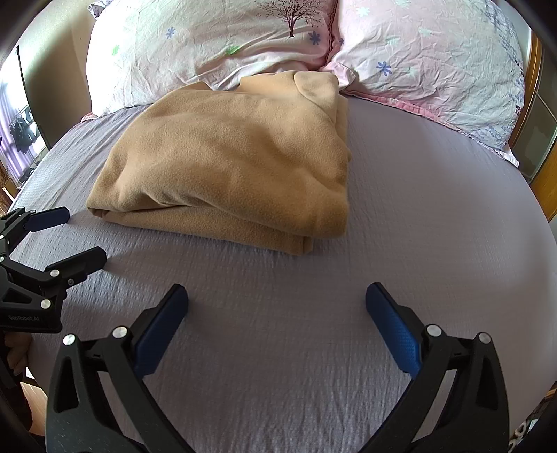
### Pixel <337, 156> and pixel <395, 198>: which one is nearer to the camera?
Pixel <337, 156>

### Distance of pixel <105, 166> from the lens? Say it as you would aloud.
Five inches

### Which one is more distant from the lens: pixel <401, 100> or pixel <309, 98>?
Pixel <401, 100>

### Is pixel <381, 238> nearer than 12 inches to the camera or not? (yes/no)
Yes

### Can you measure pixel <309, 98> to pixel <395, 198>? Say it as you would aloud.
Five inches

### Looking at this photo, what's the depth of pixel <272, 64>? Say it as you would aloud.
Ten inches

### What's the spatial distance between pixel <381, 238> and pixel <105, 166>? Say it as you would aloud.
Nine inches

